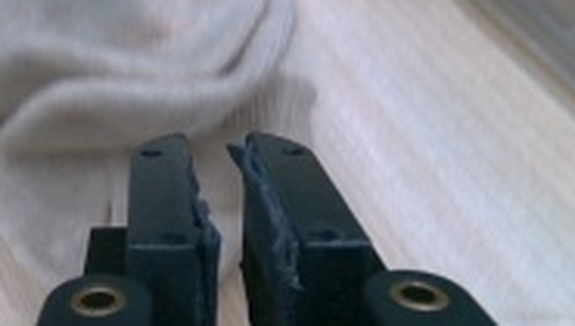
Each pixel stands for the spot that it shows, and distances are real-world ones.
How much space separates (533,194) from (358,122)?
0.136 ft

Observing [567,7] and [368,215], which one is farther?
[567,7]

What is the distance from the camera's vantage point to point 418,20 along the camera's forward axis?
185mm

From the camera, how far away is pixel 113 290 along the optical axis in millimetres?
60

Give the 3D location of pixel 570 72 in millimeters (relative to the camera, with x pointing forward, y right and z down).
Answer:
(178, 67, -22)

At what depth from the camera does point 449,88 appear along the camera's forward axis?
17.7cm

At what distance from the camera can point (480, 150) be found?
170mm

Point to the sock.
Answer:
(122, 51)

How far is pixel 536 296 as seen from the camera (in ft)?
0.51

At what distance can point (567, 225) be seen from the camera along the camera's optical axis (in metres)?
0.16

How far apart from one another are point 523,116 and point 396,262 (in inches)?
1.97

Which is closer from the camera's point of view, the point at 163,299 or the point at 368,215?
the point at 163,299

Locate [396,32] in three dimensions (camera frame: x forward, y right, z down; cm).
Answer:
(18.3, 2.7, -3.4)

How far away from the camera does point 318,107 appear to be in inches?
6.75

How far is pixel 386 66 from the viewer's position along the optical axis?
7.03 inches
